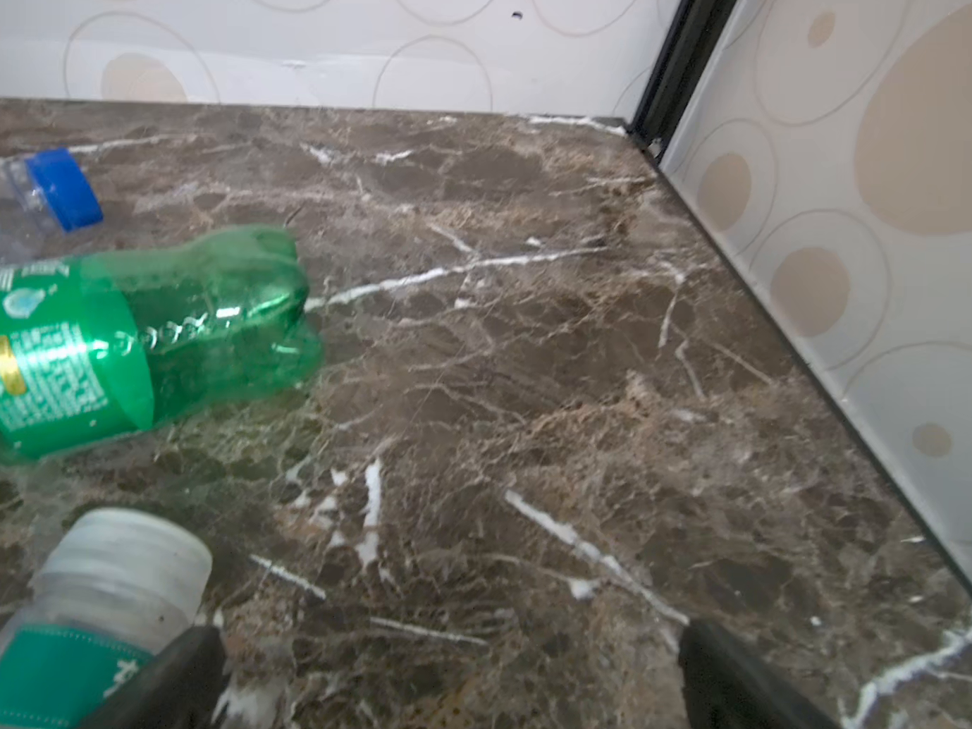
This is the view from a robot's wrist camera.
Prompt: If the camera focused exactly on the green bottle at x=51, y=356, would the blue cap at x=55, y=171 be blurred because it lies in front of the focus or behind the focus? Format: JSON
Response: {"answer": "behind the focus"}

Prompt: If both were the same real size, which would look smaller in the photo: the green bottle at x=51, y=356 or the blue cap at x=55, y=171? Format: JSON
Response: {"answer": "the blue cap"}

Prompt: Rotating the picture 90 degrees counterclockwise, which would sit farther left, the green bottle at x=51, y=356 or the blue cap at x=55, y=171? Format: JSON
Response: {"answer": "the blue cap"}

